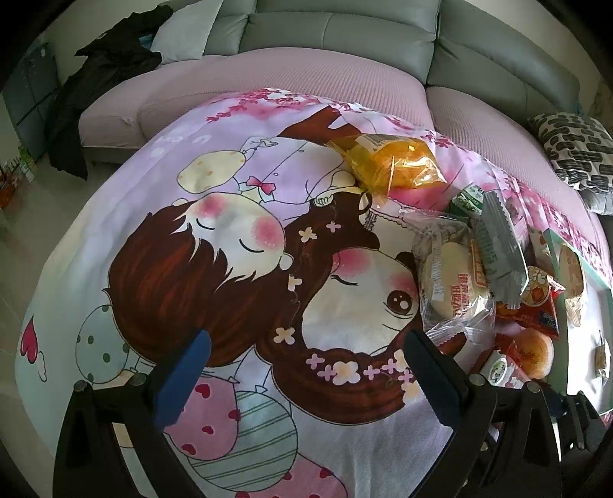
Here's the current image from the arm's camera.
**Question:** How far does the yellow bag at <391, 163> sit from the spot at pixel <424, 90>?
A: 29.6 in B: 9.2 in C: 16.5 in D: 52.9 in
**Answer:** A

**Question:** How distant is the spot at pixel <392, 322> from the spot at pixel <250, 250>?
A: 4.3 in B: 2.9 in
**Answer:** A

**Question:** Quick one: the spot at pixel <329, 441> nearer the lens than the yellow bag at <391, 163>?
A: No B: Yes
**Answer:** B

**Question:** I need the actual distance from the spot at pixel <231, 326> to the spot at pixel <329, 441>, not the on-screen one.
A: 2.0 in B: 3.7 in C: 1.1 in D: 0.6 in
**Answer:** B

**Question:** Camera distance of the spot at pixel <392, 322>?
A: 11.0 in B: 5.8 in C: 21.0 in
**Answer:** B

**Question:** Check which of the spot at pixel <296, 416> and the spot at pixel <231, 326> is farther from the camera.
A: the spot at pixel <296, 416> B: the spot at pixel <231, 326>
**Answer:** B

